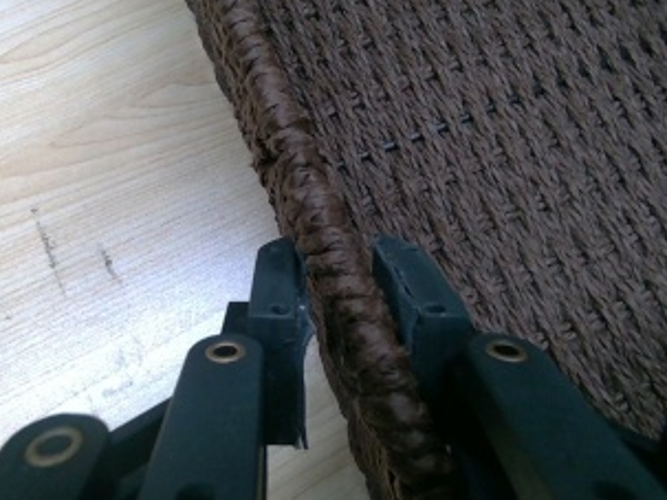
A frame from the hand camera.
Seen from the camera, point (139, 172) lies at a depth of 0.20 m.
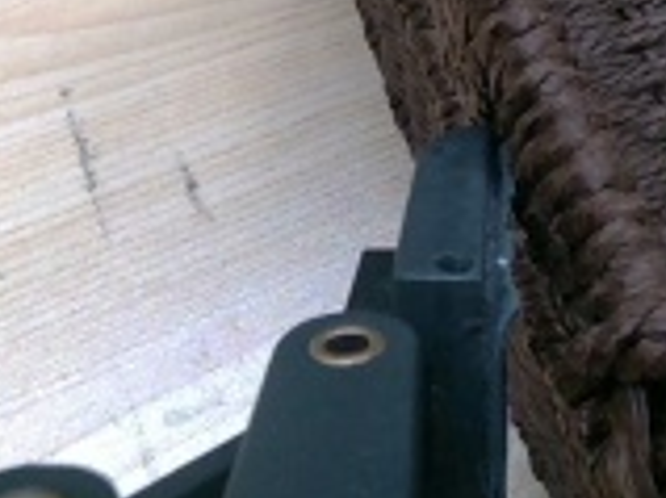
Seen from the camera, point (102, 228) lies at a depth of 0.22 m.
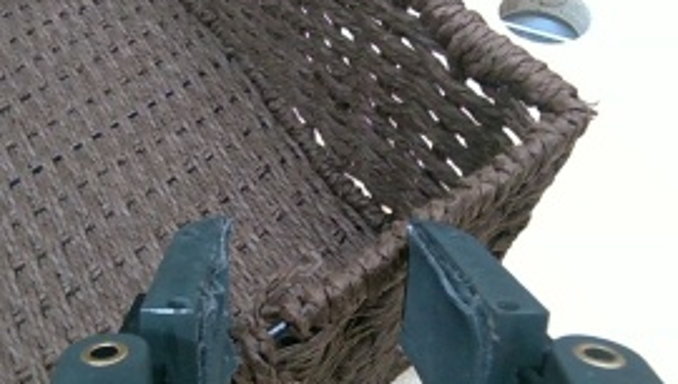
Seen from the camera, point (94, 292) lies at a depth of 0.21 m.
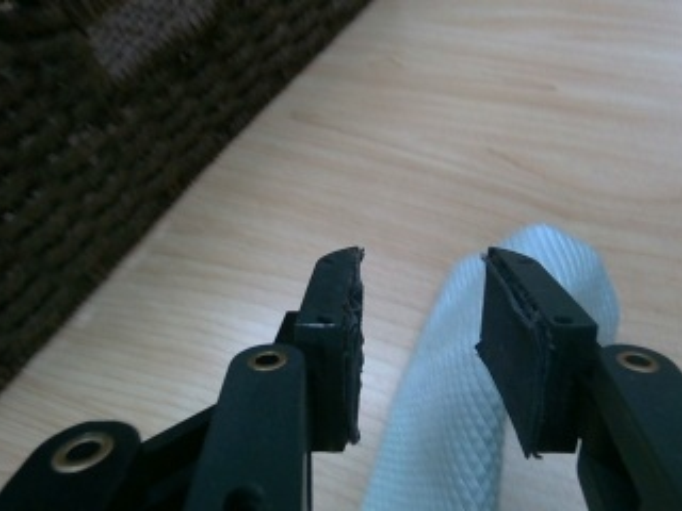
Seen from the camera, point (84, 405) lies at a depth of 0.20 m.
